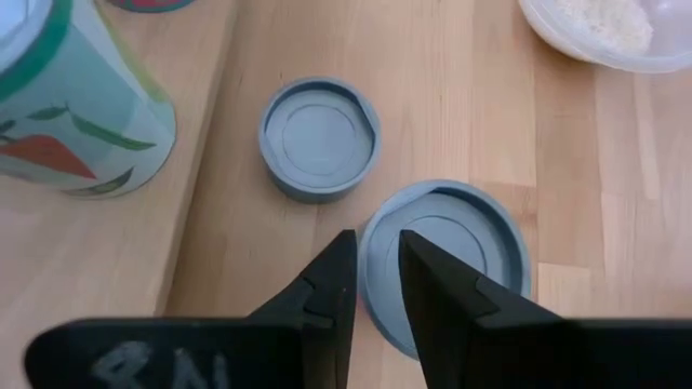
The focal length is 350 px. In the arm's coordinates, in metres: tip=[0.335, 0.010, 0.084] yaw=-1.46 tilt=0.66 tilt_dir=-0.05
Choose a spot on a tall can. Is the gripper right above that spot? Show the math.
Tall can: pixel (92, 113)
Spot straight below the gripper: (369, 256)
Error right in the picture ≈ -0.086 m
Error up in the picture ≈ 0.038 m
Picture right, in the arm's axes = (cos(yaw), sin(yaw)) = (cos(-1.46), sin(-1.46)) = (0.111, -0.994)
Picture up, in the arm's axes = (-sin(yaw), cos(yaw)) = (0.994, 0.111)
Move = error right × picture right + error up × picture up = -0.086 × (0.111, -0.994) + 0.038 × (0.994, 0.111) = (0.028, 0.090) m
Target = tip + move = (0.335, 0.010) + (0.028, 0.090) = (0.363, 0.100) m
Distance to move = √(0.028² + 0.090²) = 0.094 m
Lined up (within 0.02 m)? 0.094 ≥ 0.02, so no
